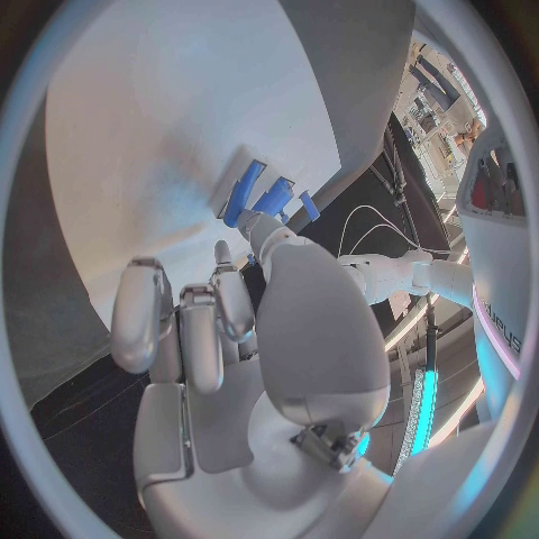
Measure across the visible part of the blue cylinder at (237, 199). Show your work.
Real size ~ 4.9 cm
Edge pixels: (226, 224), (256, 161)
Size in the image = sqrt((256 - 226)**2 + (224 - 161)**2) = 70 px
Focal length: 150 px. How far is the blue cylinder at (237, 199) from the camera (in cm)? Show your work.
Depth = focal length * real size / size in the image = 150 * 4.9 / 70 = 10.5 cm
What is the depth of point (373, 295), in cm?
31.3
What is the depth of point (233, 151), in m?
0.091
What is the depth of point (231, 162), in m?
0.100
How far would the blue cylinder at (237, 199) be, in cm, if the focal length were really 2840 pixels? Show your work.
Depth = focal length * real size / size in the image = 2840 * 4.9 / 70 = 198.8 cm
